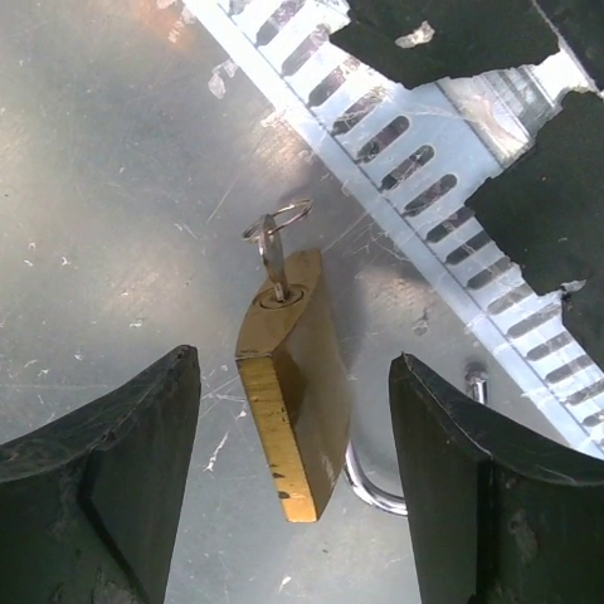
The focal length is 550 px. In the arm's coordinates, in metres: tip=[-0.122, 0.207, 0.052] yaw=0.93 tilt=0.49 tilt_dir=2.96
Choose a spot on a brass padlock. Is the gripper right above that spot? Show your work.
Brass padlock: at (288, 361)
Going straight down, the gripper lands at: (293, 365)
Gap right in the picture ≈ 0.003 m
Gap up in the picture ≈ 0.012 m
Picture right, in the arm's axes = (cos(yaw), sin(yaw)) = (cos(0.93), sin(0.93)) = (0.598, 0.802)
Picture up, in the arm's axes = (-sin(yaw), cos(yaw)) = (-0.802, 0.598)
Move = gap right * picture right + gap up * picture up = 0.003 * (0.598, 0.802) + 0.012 * (-0.802, 0.598) = (-0.008, 0.010) m
Target = tip + move = (-0.122, 0.207) + (-0.008, 0.010) = (-0.130, 0.217) m
Distance to move = sqrt((-0.008)^2 + 0.010^2) = 0.013 m
Lined up (within 0.02 m)? 0.013 < 0.02, so yes
